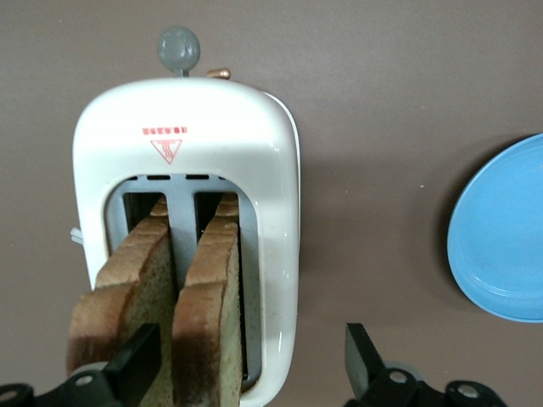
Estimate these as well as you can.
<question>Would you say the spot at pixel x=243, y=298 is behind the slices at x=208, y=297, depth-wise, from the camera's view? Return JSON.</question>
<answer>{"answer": true}</answer>
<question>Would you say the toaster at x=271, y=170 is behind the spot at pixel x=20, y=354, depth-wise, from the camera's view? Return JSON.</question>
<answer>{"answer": false}</answer>
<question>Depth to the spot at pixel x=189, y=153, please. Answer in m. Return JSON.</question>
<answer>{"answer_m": 0.17}</answer>
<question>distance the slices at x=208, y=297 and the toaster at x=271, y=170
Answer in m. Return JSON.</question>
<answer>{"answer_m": 0.08}</answer>
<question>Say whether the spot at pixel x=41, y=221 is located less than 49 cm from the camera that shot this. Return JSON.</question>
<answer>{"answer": true}</answer>
